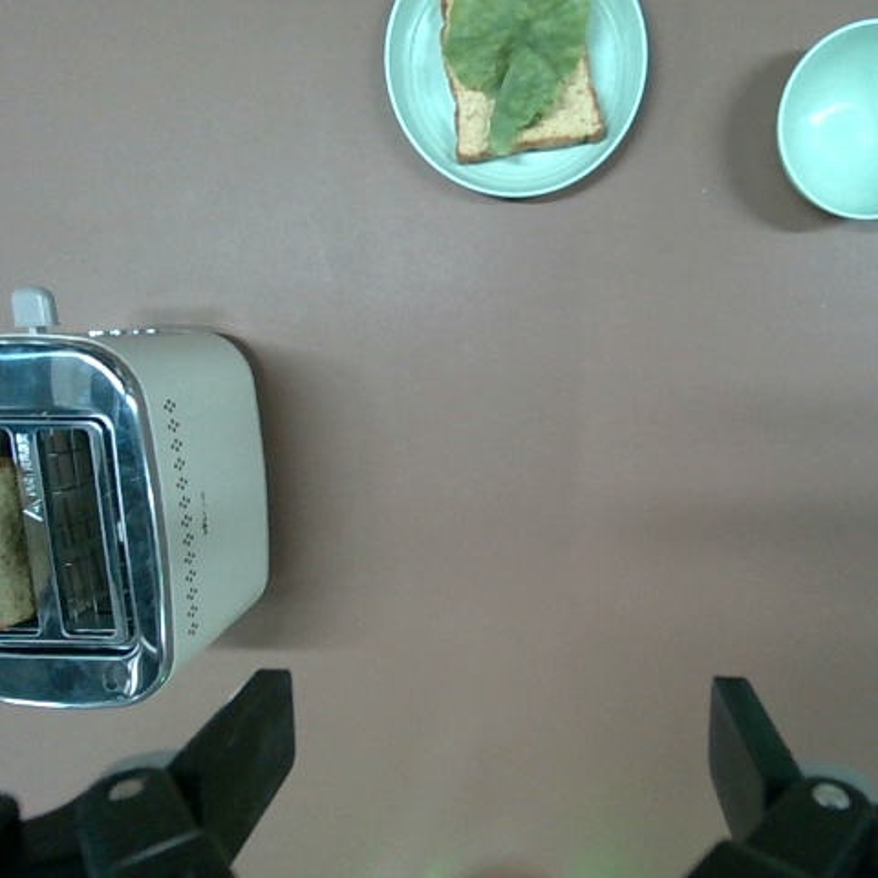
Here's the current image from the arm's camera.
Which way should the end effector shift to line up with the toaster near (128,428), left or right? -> left
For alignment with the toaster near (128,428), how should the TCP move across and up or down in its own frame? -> left: 25.1 centimetres; up: 4.9 centimetres
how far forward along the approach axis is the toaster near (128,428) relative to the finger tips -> about 27.9 centimetres
